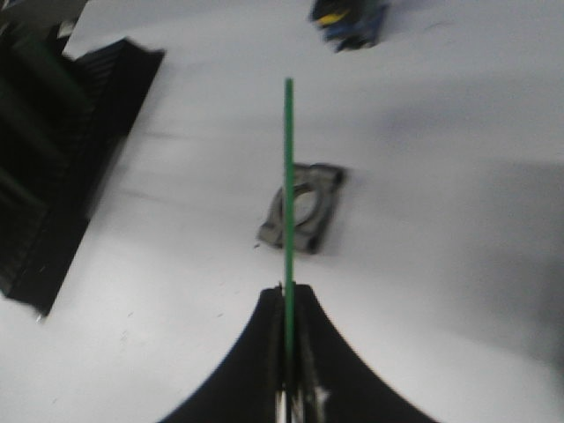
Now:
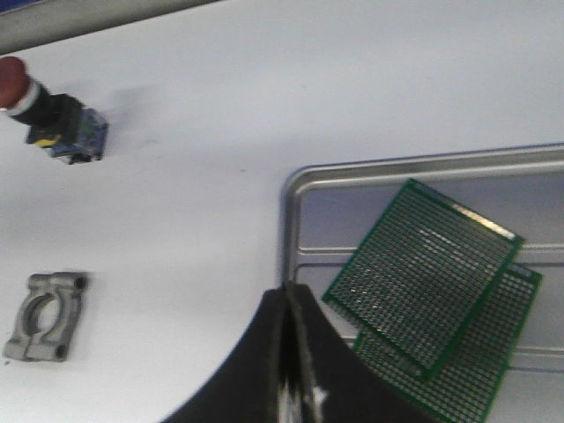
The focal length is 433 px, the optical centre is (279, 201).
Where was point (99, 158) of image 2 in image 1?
[371, 44]
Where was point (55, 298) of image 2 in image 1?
[314, 189]
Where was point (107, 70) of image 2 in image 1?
out of view
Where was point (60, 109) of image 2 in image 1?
out of view
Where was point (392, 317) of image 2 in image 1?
out of view
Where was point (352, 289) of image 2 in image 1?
out of view
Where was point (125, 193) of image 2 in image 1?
[399, 86]
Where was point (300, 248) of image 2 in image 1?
out of view
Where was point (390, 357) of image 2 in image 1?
out of view
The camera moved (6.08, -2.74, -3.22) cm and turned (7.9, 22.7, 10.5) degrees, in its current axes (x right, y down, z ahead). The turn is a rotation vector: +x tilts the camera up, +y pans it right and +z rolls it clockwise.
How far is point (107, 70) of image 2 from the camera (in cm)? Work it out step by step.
Match in image 1: out of view, so can't triangulate
Depth: about 35.6 cm
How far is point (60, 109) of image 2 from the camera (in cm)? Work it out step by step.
Match in image 1: out of view, so can't triangulate
Depth: about 28.8 cm
